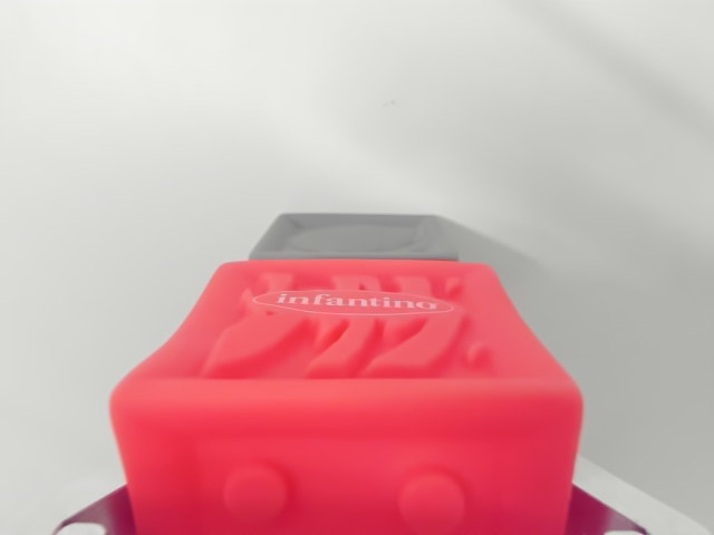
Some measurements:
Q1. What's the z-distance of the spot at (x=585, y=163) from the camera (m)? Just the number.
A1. 0.184

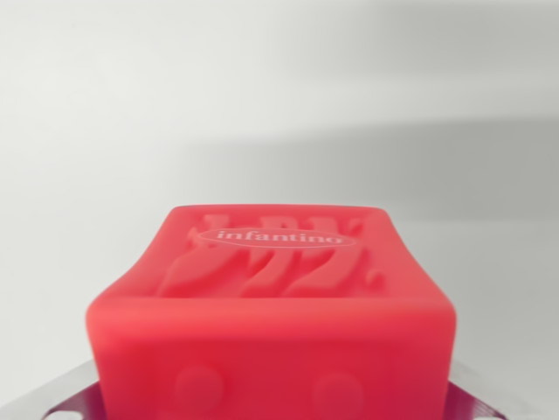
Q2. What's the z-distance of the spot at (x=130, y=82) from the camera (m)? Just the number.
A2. 0.245

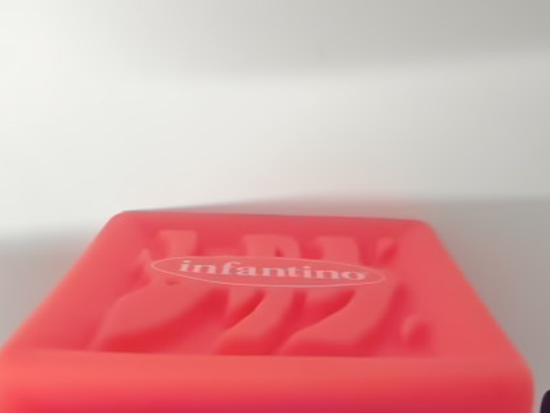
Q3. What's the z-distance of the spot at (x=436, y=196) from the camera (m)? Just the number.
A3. 0.111

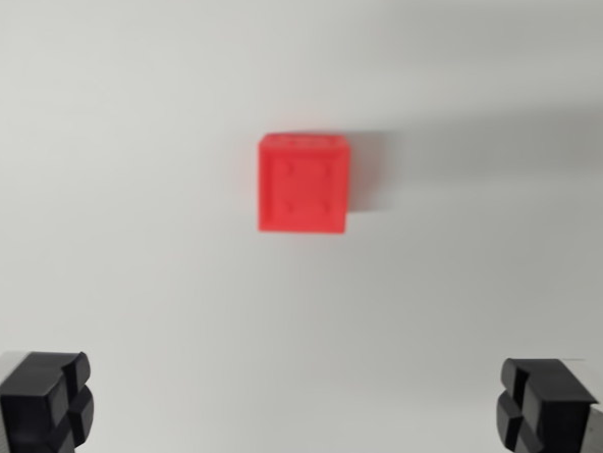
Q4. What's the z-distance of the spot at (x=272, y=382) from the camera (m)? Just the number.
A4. 0.400

